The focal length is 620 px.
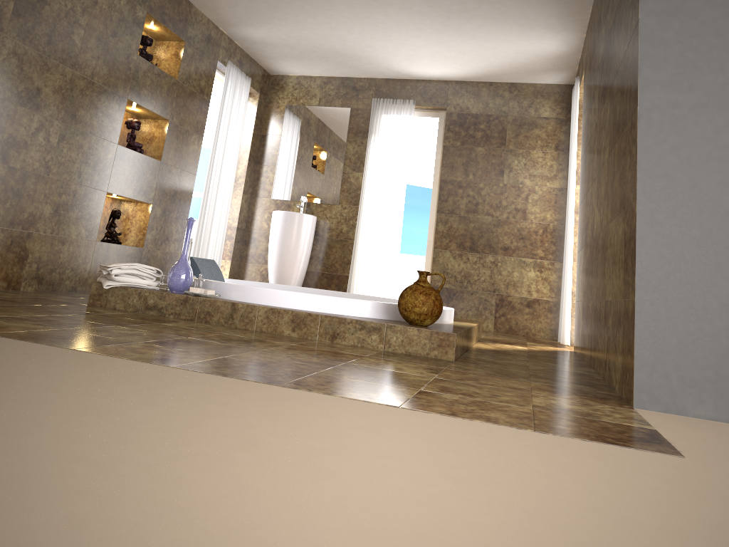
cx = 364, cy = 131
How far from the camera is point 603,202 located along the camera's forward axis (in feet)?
10.6

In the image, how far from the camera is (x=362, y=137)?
665 centimetres

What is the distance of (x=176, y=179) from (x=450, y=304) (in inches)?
112

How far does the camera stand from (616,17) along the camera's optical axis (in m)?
3.11

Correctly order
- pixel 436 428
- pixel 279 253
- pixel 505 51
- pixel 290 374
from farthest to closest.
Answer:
pixel 279 253, pixel 505 51, pixel 290 374, pixel 436 428

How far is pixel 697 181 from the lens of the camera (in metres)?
2.21

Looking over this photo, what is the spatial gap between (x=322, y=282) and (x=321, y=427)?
5.17 meters

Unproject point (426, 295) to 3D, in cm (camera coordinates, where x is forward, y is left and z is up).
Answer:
(305, -31, -81)

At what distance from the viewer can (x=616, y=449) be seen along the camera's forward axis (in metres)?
1.41

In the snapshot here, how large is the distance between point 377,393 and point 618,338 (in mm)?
1241

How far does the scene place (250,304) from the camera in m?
3.14

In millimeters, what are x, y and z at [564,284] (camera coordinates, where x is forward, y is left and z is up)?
(4963, -1617, -1231)

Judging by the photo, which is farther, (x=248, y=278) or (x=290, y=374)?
(x=248, y=278)

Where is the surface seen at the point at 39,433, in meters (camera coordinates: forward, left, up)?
(0.99, 0.52, -0.49)

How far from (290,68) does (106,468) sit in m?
6.07

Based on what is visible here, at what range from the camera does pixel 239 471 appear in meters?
0.93

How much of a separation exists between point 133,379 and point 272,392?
344 millimetres

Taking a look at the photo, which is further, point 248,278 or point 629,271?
point 248,278

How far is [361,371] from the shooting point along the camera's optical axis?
6.99 feet

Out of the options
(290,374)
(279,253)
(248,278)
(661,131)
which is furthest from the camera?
(248,278)

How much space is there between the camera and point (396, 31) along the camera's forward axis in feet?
18.0

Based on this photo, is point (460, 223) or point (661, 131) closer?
point (661, 131)

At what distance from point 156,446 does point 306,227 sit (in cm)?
520
